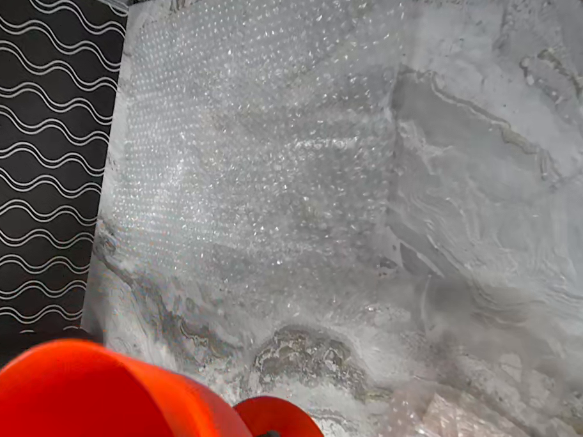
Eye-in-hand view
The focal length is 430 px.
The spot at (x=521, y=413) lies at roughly two hundred ninety millimetres from the camera.
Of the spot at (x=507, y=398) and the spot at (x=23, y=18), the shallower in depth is the spot at (x=507, y=398).
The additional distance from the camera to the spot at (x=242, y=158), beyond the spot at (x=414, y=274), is one hundred eleven millimetres.
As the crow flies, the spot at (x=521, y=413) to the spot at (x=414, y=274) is one hundred two millimetres.
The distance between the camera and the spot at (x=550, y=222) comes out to two hundred ninety-three millimetres.
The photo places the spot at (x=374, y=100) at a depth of three hundred sixty-nine millimetres.
